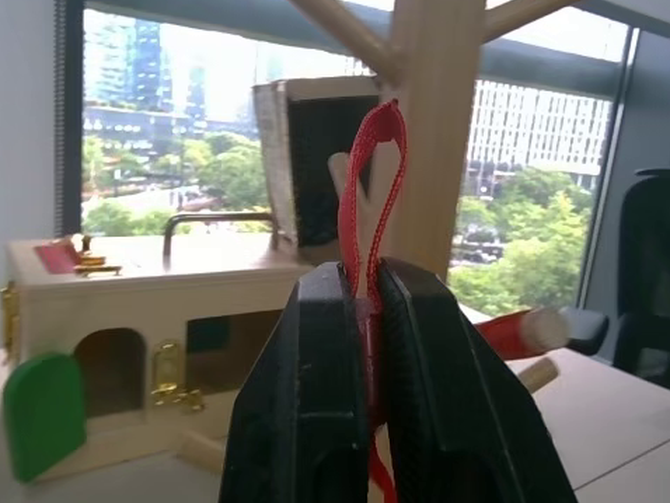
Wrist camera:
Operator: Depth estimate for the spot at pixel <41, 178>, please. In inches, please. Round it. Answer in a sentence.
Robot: Looking through the camera, the spot at pixel <41, 178> is about 26 in away.
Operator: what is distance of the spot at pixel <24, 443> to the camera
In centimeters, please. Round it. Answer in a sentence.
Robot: The distance from the camera to the spot at pixel <24, 443> is 31 cm.
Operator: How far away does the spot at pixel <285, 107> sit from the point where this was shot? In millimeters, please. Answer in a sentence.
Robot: The depth of the spot at pixel <285, 107> is 364 mm.
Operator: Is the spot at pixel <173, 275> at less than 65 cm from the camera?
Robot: yep
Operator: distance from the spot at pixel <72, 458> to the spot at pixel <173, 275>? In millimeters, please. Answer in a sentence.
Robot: Between the spot at pixel <72, 458> and the spot at pixel <173, 275>, the distance is 140 mm.
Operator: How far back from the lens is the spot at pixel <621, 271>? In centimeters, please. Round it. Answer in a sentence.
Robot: From where the picture was taken, the spot at pixel <621, 271> is about 104 cm away.
